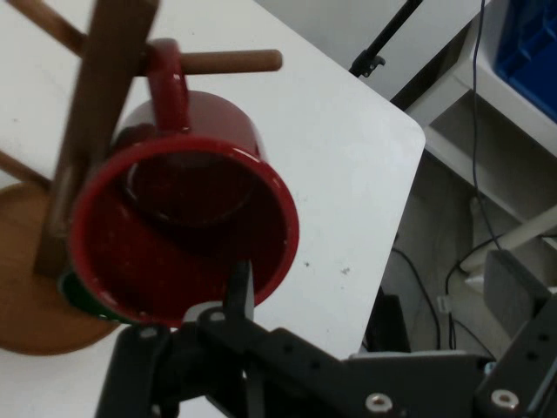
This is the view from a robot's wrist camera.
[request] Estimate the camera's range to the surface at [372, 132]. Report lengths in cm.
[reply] 68.6 centimetres
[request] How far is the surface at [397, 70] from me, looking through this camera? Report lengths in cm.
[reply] 116.6 centimetres
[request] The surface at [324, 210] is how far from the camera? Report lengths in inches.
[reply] 23.0 inches
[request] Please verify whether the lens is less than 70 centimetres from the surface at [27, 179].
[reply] Yes
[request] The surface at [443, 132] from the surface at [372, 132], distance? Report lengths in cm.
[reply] 72.1 centimetres
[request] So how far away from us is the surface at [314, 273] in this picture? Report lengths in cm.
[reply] 54.0 centimetres
